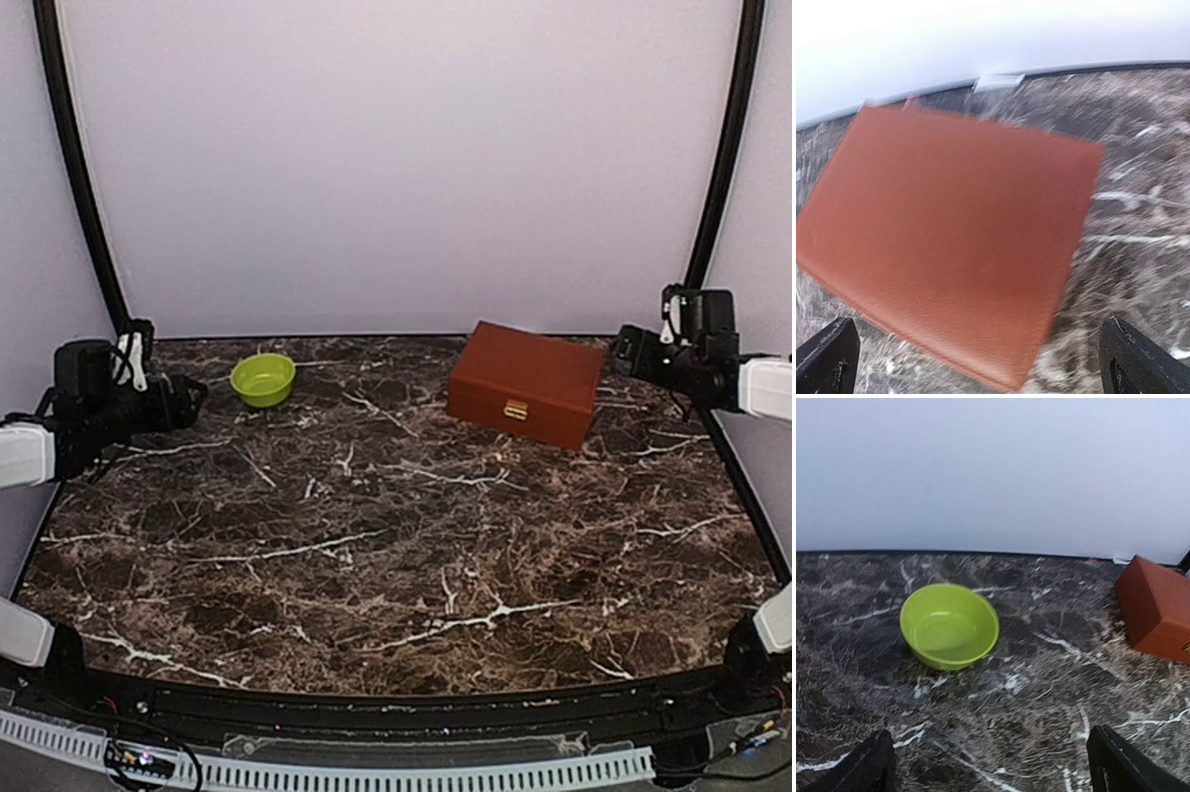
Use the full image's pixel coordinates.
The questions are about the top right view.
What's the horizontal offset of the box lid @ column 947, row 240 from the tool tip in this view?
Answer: Left 2.0 centimeters.
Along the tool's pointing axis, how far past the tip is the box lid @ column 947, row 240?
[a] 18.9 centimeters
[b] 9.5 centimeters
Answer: [b] 9.5 centimeters
